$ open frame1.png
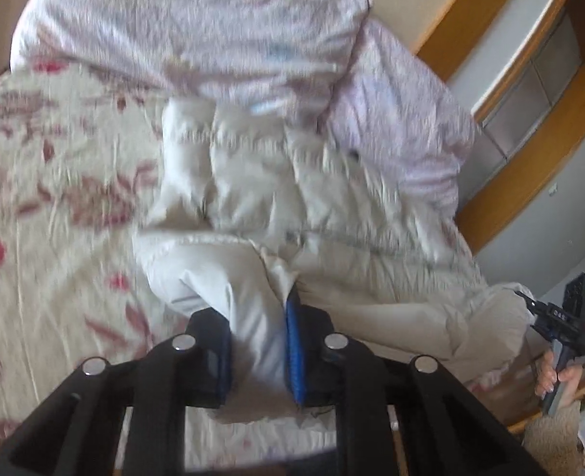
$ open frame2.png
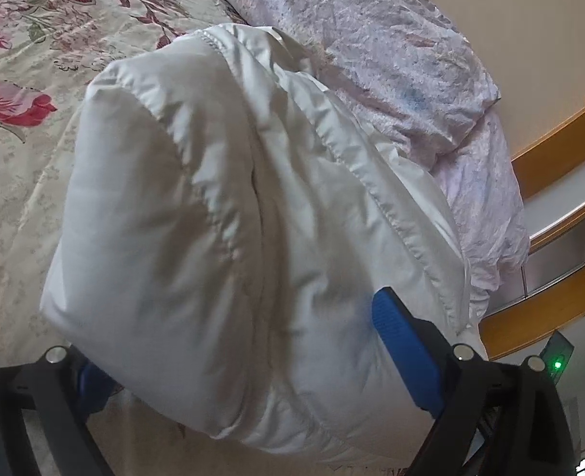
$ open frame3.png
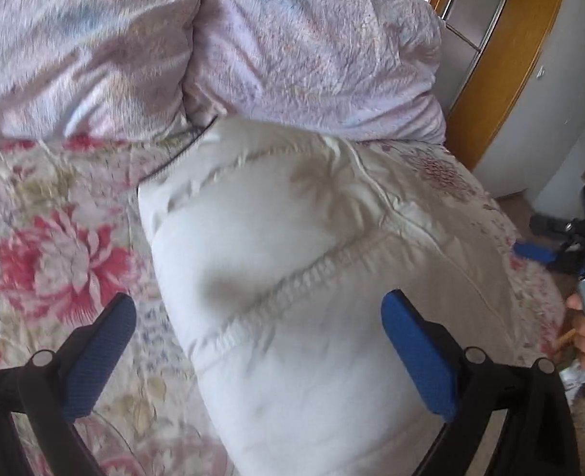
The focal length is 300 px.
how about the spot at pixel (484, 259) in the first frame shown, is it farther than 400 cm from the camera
Nope.
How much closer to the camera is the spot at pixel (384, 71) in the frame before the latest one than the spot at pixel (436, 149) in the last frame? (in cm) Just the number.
18.4
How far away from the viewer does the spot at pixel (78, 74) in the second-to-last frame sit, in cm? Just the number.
12.2
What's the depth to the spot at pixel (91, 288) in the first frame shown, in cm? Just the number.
19.9
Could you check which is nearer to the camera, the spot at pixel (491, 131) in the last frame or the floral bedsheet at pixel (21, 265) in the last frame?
floral bedsheet at pixel (21, 265) in the last frame
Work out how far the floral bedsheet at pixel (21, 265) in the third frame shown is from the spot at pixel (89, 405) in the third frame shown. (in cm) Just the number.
19.7
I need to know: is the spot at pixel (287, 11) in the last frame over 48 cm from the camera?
Nope.
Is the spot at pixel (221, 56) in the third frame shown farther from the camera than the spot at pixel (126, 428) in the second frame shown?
Yep.
